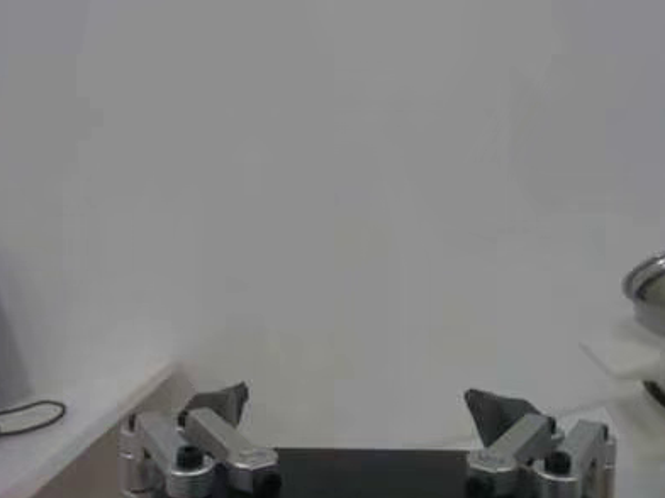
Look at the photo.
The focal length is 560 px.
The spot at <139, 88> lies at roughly 72 centimetres from the camera.
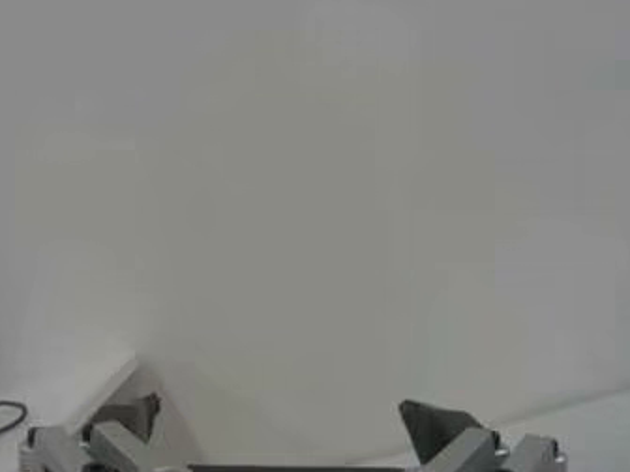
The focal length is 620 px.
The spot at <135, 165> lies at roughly 69 centimetres from the camera.
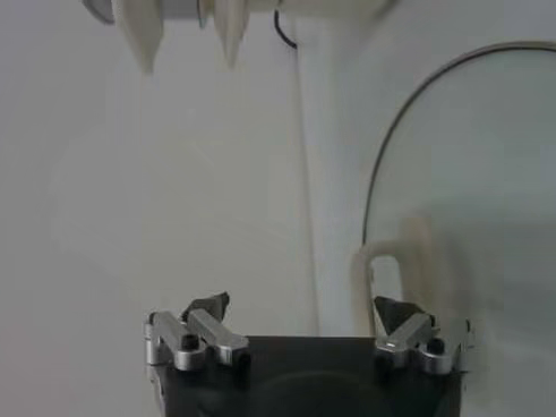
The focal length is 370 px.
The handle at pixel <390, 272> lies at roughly 32 centimetres from the camera.
